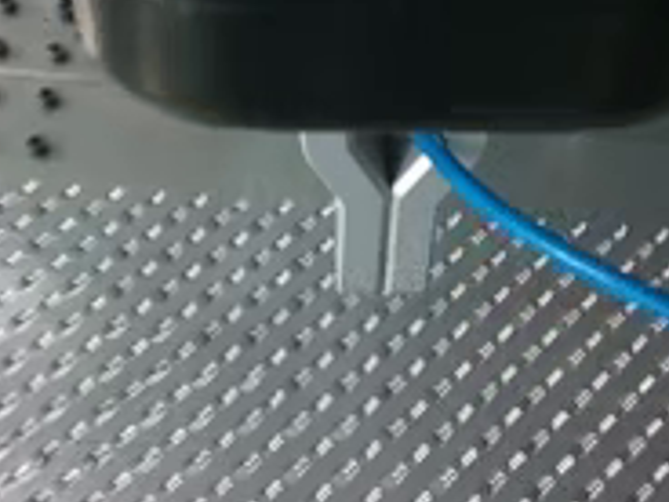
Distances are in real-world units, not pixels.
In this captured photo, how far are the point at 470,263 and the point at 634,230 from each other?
8.4 centimetres

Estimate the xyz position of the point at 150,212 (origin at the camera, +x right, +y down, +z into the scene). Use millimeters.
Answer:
(-85, -18, 511)

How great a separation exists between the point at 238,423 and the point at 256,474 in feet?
0.077

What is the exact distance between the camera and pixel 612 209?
53.7 centimetres

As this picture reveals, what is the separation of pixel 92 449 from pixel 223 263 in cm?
10.2

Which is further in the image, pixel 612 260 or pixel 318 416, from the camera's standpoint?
pixel 612 260

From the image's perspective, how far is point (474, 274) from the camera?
0.510 meters

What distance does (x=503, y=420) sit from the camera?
47.4cm

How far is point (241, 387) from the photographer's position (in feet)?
1.539

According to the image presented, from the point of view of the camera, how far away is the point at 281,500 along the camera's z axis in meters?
0.443

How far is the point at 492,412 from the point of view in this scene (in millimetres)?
472

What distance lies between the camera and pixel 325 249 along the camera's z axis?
0.510 meters

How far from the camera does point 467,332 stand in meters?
0.492

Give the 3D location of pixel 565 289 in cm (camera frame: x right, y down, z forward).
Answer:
(10.6, 1.7, 51.0)

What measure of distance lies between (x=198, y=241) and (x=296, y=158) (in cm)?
6.8

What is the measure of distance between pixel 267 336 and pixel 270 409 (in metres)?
0.034

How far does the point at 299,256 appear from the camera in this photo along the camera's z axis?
19.89 inches

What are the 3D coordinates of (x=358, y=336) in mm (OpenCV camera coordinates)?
(10, 37, 485)

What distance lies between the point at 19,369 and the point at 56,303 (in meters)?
0.034

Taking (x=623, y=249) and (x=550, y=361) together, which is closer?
(x=550, y=361)

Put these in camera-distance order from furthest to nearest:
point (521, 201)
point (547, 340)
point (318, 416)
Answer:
point (521, 201)
point (547, 340)
point (318, 416)

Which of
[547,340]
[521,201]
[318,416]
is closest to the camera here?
[318,416]

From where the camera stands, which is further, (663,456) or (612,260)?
(612,260)
